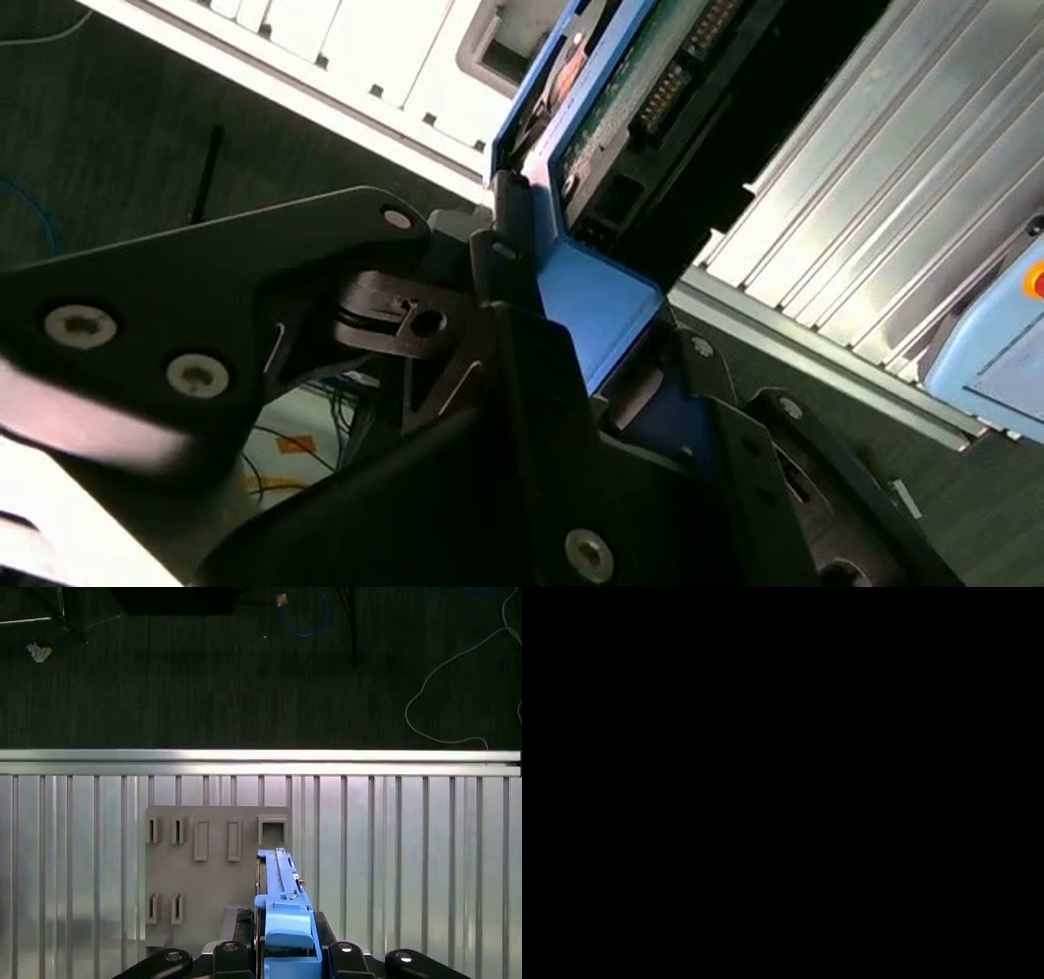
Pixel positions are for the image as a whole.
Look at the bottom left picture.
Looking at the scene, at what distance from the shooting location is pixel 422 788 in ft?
1.54

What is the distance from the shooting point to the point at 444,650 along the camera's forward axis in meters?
1.31

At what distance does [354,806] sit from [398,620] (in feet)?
3.85

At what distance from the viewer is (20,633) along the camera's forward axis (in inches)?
49.93

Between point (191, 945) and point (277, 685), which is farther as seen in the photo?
point (277, 685)

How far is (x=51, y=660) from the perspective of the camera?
1.27 m

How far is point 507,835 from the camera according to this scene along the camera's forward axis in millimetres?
471

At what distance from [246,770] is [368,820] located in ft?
0.63

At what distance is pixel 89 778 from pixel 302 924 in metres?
0.44

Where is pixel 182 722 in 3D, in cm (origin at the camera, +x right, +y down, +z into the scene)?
(-31.1, -25.5, 128.3)

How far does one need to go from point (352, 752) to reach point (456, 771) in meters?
0.16

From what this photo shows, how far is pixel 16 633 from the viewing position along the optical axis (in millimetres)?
1268

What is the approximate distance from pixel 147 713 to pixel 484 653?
139.8 centimetres

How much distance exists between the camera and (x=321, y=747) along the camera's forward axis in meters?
1.30

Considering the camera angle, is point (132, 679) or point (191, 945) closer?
point (191, 945)

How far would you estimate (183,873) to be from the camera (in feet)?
1.49

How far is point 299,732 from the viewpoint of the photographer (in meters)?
1.29

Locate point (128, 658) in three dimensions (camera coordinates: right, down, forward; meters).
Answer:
(-0.530, -0.513, 1.277)

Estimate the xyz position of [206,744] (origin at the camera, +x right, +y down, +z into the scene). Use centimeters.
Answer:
(-22.0, -17.1, 128.6)

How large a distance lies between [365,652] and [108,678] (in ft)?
3.39

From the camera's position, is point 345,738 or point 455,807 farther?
point 345,738
